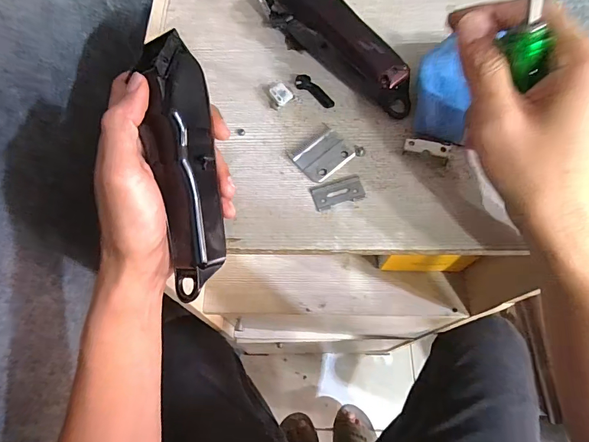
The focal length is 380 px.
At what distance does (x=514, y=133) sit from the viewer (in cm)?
21.7

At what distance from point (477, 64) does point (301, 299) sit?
39.7 centimetres

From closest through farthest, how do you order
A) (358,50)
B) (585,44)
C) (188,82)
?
(585,44) < (188,82) < (358,50)

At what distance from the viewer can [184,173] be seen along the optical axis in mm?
249

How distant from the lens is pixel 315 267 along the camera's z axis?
1.871 feet

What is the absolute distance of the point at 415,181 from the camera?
316mm

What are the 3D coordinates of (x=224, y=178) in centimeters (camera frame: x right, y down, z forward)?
(-5.0, -3.0, 27.1)

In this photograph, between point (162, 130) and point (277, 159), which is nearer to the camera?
point (162, 130)

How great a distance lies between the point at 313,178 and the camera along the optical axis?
0.317 m

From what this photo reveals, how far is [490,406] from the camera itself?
53.3 centimetres

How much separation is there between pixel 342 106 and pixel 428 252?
148mm

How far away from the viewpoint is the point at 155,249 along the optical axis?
24.7 centimetres

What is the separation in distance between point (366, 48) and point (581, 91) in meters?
0.164

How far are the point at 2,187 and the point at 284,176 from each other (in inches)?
10.81

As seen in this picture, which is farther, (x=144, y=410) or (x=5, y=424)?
(x=5, y=424)

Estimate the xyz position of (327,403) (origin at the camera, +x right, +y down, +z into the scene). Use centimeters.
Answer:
(8.9, 49.8, 105.5)

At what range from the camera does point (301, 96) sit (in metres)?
0.350

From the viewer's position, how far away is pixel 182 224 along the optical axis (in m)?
0.258

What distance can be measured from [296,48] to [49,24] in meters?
0.298

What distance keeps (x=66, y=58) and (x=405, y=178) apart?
0.435 meters

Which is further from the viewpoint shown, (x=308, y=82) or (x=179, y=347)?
(x=179, y=347)

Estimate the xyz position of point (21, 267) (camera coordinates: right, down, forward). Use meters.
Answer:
(-0.279, 0.048, 0.380)

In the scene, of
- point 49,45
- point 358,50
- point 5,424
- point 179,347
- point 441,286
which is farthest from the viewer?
point 179,347
